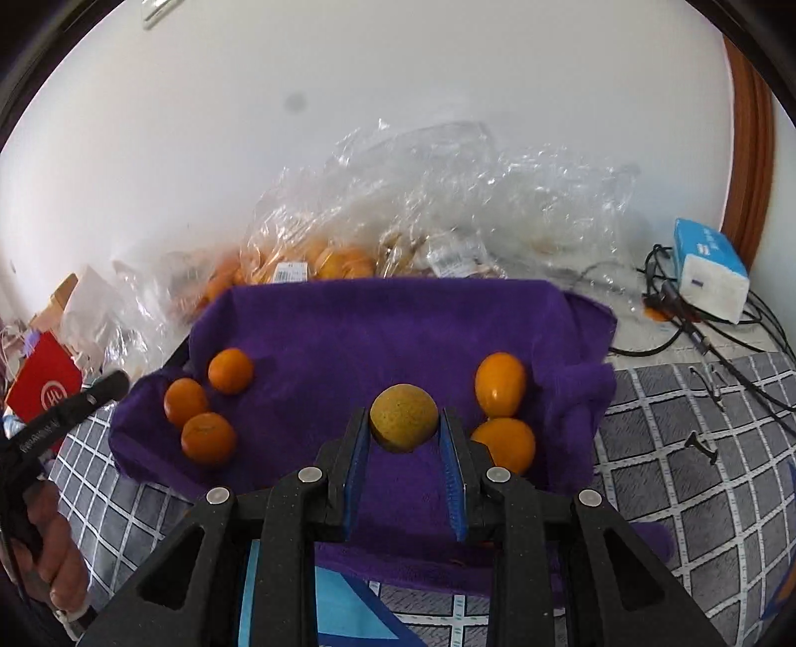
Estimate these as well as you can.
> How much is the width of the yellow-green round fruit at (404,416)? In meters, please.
0.025
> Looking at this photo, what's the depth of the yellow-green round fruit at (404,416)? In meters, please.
0.105
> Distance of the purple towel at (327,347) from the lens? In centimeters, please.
25.2
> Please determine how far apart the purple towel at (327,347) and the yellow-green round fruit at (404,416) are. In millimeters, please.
162
